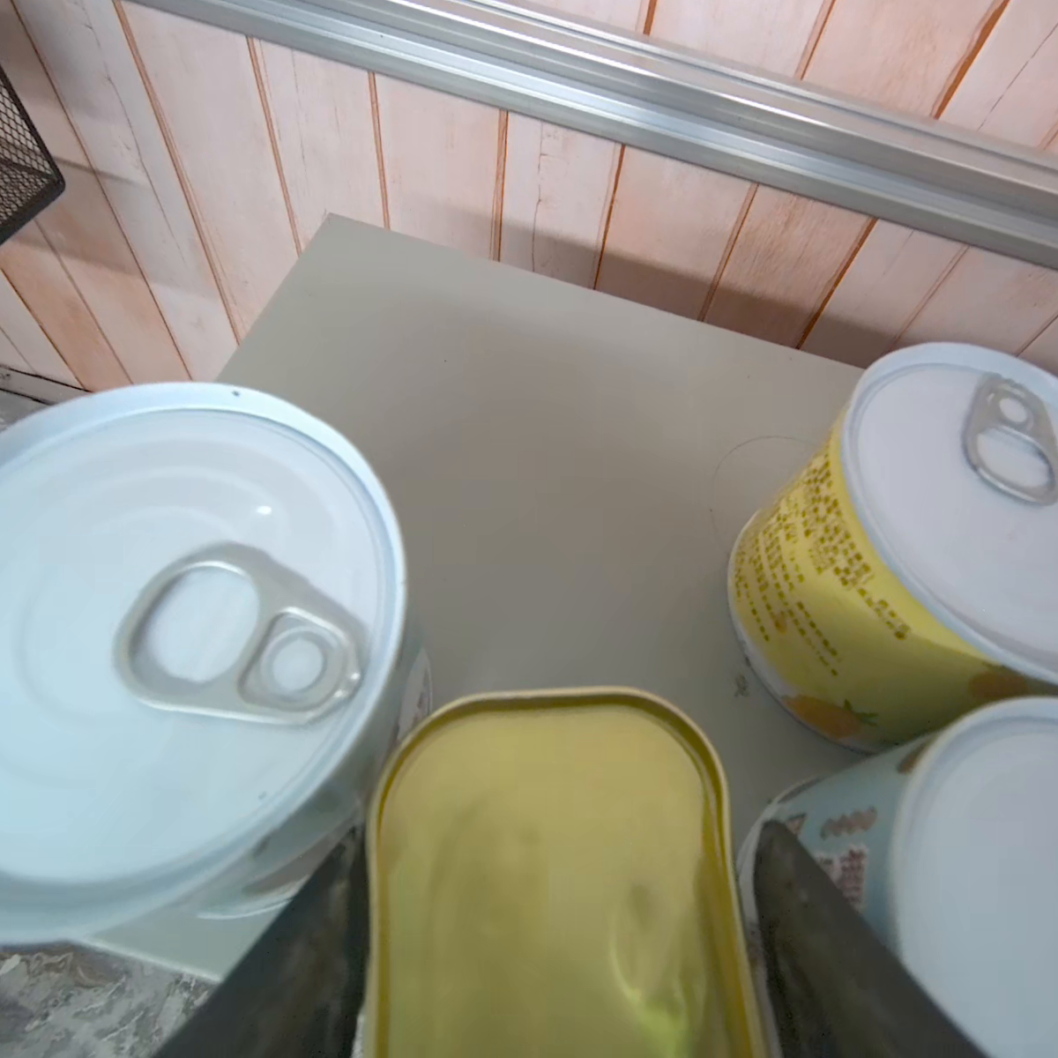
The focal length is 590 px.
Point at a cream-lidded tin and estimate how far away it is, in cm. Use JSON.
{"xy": [112, 666], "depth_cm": 8.0}
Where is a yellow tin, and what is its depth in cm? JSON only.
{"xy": [976, 560], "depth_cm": 11.2}
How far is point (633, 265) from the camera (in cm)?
37.0
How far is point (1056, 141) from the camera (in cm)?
27.0
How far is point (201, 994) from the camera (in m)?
0.379
